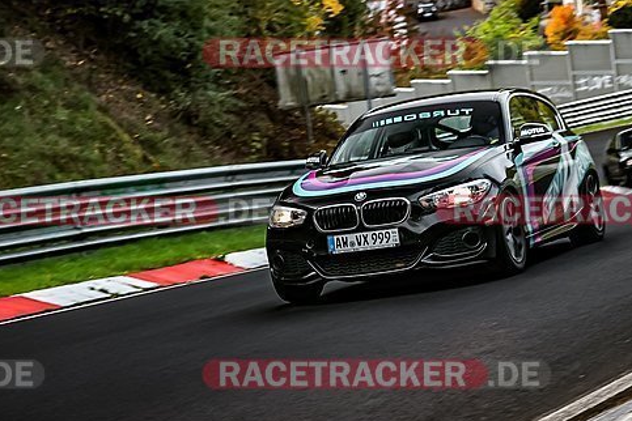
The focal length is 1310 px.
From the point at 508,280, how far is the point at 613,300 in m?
1.65

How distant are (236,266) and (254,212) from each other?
12.3 feet

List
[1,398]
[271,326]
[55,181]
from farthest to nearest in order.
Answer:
[55,181] → [271,326] → [1,398]

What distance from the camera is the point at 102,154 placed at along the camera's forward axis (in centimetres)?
2244

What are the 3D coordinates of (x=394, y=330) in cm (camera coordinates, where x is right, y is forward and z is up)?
(53, 881, -80)

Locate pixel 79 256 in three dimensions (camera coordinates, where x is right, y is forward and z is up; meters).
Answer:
(-3.00, 16.77, -0.59)

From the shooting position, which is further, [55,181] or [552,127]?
[55,181]

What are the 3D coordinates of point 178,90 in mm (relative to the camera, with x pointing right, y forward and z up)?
(-2695, 26006, 2350)

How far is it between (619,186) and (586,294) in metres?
15.1

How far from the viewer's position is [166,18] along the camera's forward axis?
86.1 feet

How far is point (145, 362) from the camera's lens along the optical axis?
8.76 metres

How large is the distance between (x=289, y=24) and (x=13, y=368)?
22.5 metres

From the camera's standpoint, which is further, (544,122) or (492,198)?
(544,122)

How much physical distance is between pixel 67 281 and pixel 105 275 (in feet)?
1.72

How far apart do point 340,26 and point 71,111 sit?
4037 centimetres

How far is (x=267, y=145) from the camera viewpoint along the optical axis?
1085 inches

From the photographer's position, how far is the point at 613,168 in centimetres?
2397

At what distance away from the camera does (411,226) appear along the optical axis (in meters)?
10.2

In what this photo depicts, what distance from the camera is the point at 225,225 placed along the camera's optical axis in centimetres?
1896

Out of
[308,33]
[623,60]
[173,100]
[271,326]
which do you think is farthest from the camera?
[623,60]

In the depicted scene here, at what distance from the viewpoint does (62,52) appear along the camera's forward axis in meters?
24.6

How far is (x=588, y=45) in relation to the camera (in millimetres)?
50410

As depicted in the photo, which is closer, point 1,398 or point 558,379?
point 558,379
